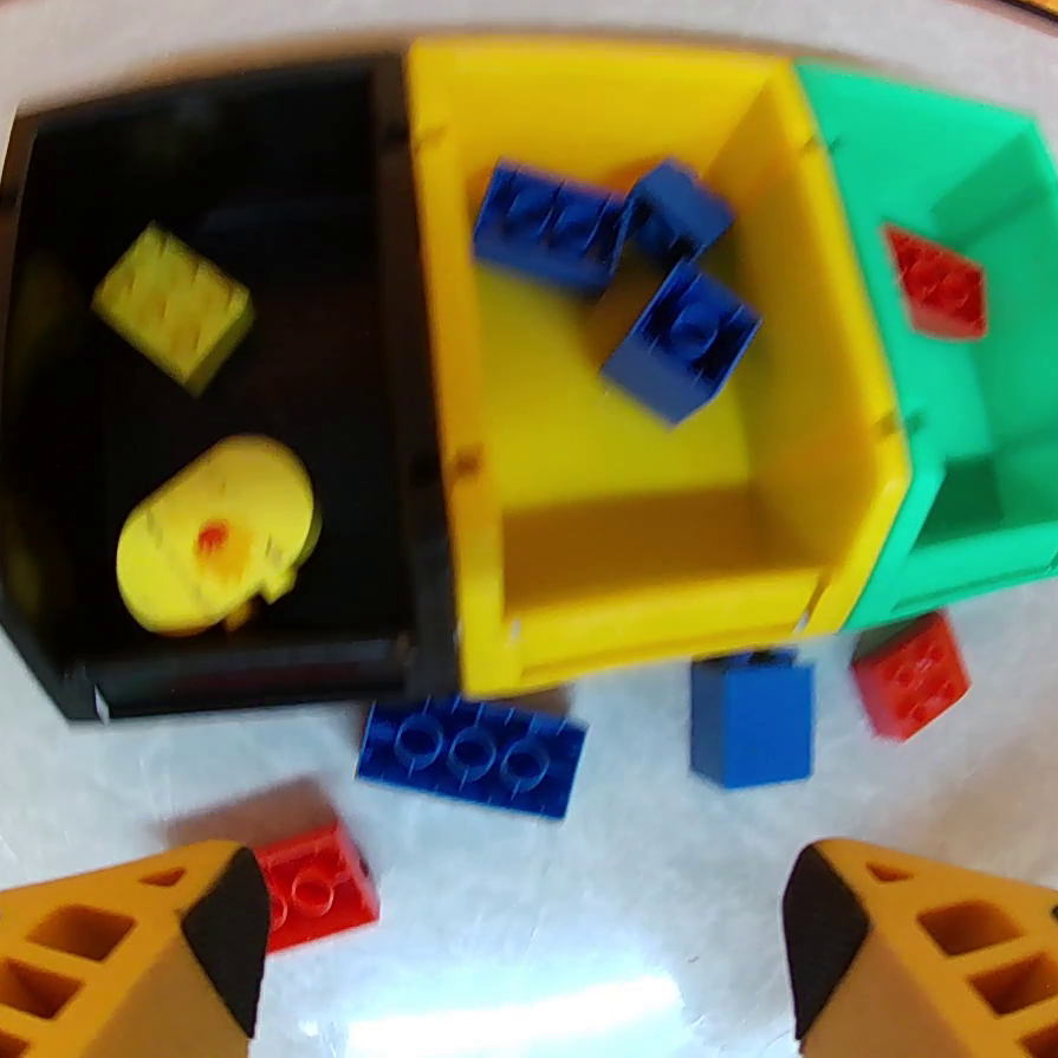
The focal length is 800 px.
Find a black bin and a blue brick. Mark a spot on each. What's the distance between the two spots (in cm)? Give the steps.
Black bin: at (281, 173), depth ≈ 23.7 cm
Blue brick: at (460, 748), depth ≈ 22.7 cm
Offset across the image ≈ 18.9 cm
Depth offset = 23.7 - 22.7 = 1.0 cm
Distance = √(offset across the image² + depth offset²) = √(18.9² + 1.0²) = 18.9 cm
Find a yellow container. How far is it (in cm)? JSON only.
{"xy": [612, 538], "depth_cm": 25.7}
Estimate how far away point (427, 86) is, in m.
0.20
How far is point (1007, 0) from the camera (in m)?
0.37
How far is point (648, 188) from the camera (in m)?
0.25
